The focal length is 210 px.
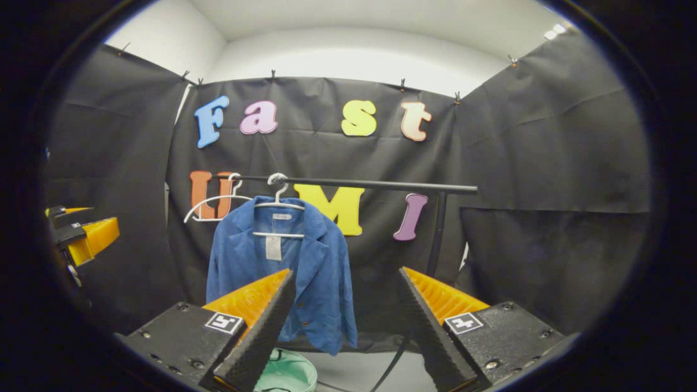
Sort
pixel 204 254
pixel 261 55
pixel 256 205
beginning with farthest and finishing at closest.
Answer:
1. pixel 261 55
2. pixel 204 254
3. pixel 256 205

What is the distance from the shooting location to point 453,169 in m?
1.093

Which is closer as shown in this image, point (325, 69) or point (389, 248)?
point (389, 248)

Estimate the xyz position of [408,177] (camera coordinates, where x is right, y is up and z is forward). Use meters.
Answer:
(0.329, 0.115, 1.073)

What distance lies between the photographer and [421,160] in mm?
1090

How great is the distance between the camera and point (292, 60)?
1316mm

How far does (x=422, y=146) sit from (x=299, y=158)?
0.700m

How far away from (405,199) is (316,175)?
18.82 inches

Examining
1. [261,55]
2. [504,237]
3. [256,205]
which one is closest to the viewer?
[256,205]

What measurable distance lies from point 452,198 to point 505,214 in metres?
0.358

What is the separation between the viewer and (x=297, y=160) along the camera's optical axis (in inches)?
39.81

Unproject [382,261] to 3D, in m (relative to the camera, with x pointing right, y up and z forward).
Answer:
(0.178, -0.391, 1.020)

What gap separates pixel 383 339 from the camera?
96.8 cm

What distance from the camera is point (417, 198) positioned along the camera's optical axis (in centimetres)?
103.7

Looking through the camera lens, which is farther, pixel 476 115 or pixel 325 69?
pixel 325 69

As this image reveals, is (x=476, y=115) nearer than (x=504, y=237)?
No

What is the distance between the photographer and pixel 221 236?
50.8 cm

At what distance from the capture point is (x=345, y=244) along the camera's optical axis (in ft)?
1.943

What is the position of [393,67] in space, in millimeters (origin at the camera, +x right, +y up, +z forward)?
(379, 1204, 1347)

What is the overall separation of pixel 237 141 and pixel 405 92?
1080mm

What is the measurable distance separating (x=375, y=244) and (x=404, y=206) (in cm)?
26.9

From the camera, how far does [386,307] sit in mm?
997

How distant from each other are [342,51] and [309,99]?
898 mm
